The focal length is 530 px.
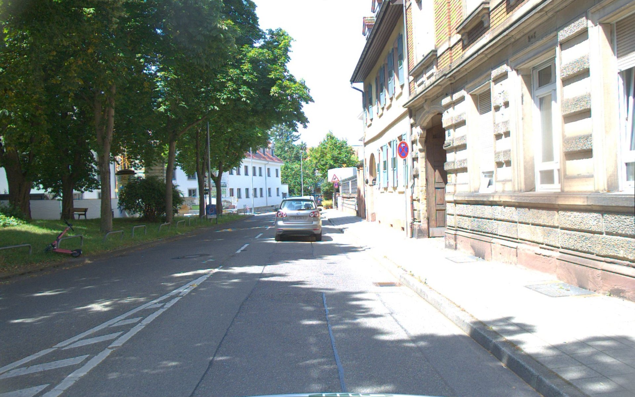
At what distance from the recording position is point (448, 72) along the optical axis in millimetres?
13694

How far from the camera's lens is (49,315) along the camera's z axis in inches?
306

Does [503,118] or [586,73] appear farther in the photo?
[503,118]

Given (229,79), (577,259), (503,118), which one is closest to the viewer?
(577,259)

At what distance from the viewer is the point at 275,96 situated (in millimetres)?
28922

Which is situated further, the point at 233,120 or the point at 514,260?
the point at 233,120

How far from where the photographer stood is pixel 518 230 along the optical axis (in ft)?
32.9

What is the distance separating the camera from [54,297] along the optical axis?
946cm

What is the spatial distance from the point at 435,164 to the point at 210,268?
853 cm

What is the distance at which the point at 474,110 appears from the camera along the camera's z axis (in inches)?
490

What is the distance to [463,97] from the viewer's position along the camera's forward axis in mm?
12763

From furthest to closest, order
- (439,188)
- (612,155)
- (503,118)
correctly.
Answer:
(439,188)
(503,118)
(612,155)

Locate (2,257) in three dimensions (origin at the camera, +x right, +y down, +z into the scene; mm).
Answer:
(-8482, 1575, 14164)

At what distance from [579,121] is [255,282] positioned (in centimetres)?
608

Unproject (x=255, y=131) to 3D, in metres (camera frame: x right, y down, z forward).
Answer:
(-5.10, -4.61, 40.32)

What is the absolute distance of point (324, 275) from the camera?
11.2m

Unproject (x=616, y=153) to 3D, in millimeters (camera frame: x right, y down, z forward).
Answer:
(3976, -542, 7232)

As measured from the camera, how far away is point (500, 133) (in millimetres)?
10660

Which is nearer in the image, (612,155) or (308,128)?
(612,155)

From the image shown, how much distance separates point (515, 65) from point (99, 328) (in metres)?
8.21

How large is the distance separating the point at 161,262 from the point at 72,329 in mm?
7961

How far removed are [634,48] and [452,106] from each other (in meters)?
6.75

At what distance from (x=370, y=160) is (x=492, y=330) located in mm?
24345
